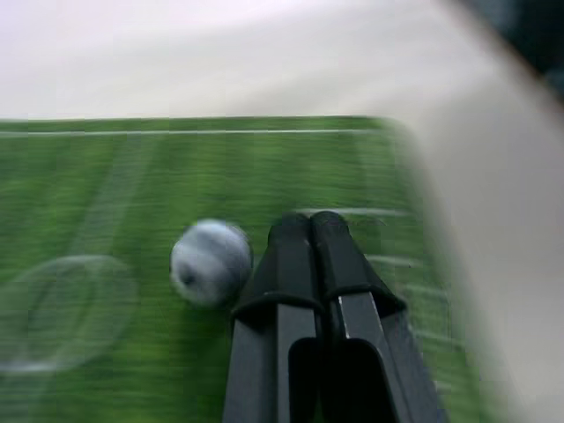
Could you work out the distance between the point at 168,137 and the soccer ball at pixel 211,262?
84 millimetres
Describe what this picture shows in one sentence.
A black gripper with its fingers together is over a green mat marked with white lines like a sports field, with a small grey and white ball beside the fingertips and a pale surface around the mat.
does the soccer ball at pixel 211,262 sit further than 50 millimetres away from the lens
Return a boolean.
true
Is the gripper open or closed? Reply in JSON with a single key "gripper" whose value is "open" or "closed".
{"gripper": "closed"}
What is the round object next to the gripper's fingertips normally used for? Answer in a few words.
Playing ball games
